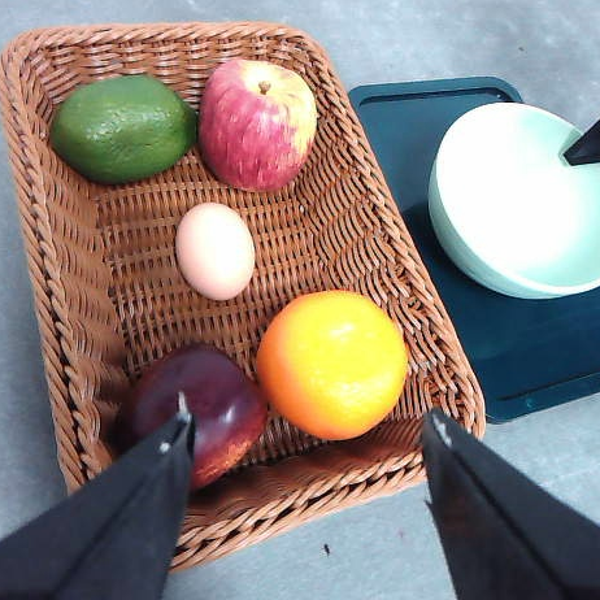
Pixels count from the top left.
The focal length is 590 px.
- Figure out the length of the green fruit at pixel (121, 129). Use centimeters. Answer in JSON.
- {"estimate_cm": 8.2}
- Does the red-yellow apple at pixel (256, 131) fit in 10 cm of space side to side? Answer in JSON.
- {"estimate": true}
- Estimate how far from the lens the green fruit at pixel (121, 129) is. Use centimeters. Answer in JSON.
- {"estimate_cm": 32.6}
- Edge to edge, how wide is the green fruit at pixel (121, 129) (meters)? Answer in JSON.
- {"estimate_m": 0.056}
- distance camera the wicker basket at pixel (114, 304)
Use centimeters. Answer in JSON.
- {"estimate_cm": 32.9}
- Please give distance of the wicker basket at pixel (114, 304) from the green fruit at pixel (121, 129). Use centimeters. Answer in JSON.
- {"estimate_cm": 9.7}
